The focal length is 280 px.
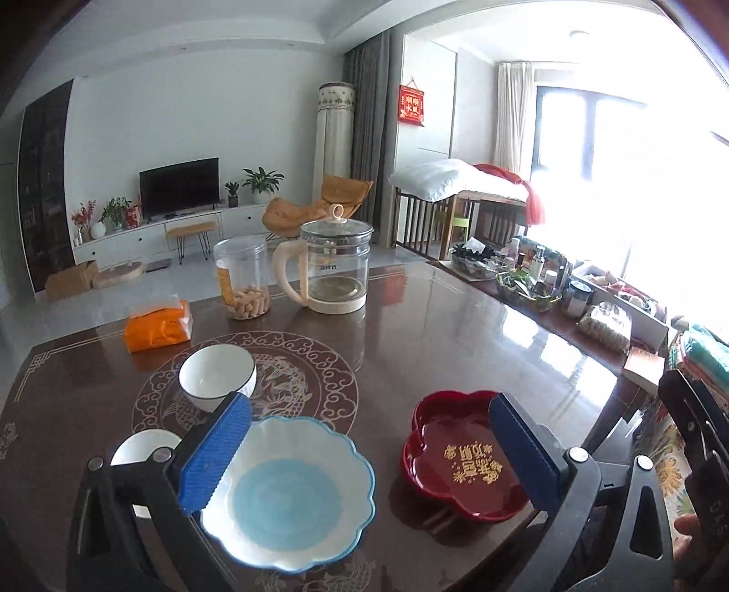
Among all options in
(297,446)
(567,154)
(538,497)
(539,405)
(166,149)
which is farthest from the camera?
(567,154)

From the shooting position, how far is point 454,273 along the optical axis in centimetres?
104.8

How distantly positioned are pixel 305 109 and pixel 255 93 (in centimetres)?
59.8

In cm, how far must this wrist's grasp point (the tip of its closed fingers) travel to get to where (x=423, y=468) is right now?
20.9

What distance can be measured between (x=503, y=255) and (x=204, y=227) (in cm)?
243.9

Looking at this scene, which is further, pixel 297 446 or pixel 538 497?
pixel 297 446

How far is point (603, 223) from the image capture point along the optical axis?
209.4cm

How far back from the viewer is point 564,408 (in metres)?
0.37

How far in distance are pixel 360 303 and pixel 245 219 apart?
244.5cm

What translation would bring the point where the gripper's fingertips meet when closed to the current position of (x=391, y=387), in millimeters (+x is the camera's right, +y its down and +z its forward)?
(34, 78, 289)

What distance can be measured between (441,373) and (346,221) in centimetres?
35.7

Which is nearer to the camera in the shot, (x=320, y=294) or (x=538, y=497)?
(x=538, y=497)

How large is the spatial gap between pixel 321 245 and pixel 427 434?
15.23 inches

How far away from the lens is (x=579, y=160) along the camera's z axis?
6.843 ft

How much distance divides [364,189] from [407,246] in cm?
69.0

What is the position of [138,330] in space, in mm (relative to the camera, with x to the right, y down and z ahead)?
(-440, 33, 403)

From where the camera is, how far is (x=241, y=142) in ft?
7.44

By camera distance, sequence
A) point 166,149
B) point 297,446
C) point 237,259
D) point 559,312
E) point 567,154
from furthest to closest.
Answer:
1. point 567,154
2. point 166,149
3. point 559,312
4. point 237,259
5. point 297,446

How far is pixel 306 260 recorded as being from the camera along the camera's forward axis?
0.55m

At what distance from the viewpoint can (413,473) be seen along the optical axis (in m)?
0.26

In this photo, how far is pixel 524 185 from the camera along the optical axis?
7.356ft

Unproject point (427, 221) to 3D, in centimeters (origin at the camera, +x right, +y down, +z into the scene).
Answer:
(53.5, -83.9, 243.1)

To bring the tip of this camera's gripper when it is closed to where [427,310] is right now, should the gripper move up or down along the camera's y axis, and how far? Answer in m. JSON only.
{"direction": "up", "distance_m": 0.042}

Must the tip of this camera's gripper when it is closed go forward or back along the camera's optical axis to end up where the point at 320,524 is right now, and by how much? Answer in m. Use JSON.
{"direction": "forward", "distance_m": 0.088}

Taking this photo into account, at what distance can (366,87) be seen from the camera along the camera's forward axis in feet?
7.02

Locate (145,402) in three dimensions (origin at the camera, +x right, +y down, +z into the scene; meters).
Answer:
(-0.352, 0.139, 0.320)

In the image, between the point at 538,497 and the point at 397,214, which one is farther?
the point at 397,214
